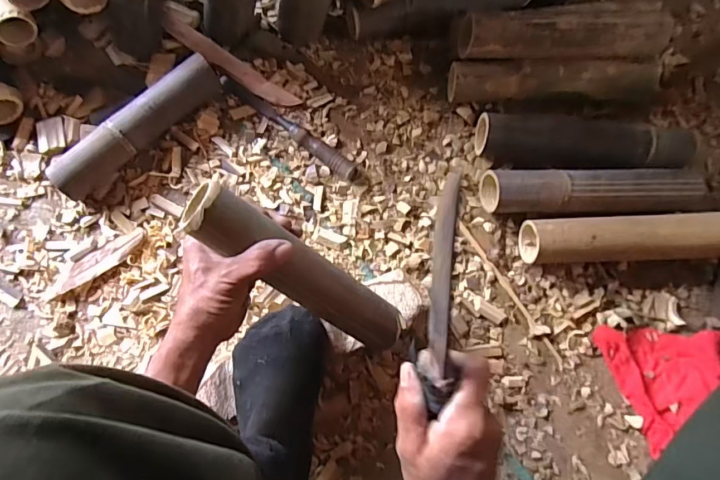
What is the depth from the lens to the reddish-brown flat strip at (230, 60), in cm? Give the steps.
Edges: (163, 19), (293, 106)
True size across the view ~ 23.4 cm
Apparent size = sqrt((293 - 163)**2 + (106 - 19)**2) = 156 px
Focal length ~ 450 px
Depth = focal length * true size / apparent size = 450 * 23.4 / 156 = 67.5 cm
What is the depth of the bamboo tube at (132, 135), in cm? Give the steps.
Edges: (57, 189), (213, 70)
True size across the view ~ 27.8 cm
Apparent size = sqrt((213 - 57)**2 + (189 - 70)**2) = 196 px
Depth = focal length * true size / apparent size = 450 * 27.8 / 196 = 63.8 cm
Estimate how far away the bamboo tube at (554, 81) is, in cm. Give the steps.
Edges: (446, 83), (661, 81)
True size across the view ~ 30.1 cm
Apparent size = sqrt((661 - 446)**2 + (83 - 81)**2) = 215 px
Depth = focal length * true size / apparent size = 450 * 30.1 / 215 = 63.0 cm
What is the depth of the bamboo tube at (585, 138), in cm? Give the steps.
Edges: (474, 139), (697, 145)
True size across the view ~ 30.0 cm
Apparent size = sqrt((697 - 474)**2 + (145 - 139)**2) = 223 px
Depth = focal length * true size / apparent size = 450 * 30.0 / 223 = 60.5 cm
